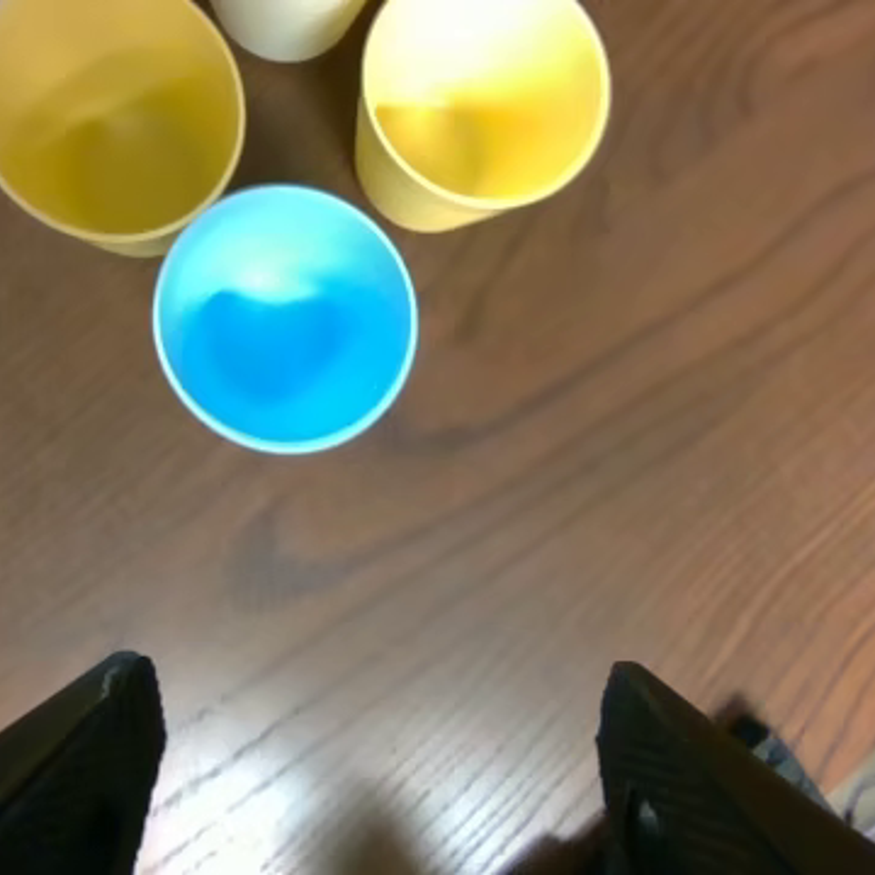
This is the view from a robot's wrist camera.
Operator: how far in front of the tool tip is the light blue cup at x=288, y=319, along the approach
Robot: Approximately 22.5 cm.
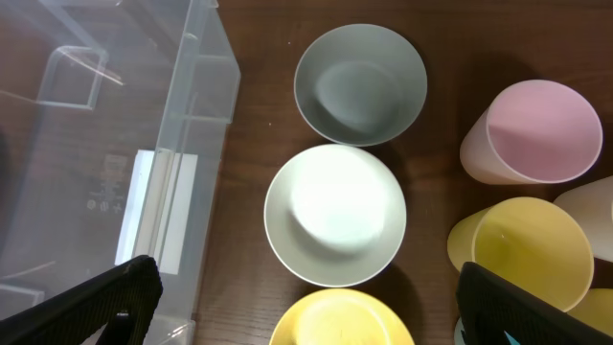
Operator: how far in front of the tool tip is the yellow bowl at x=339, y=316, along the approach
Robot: Approximately 13.3 cm.
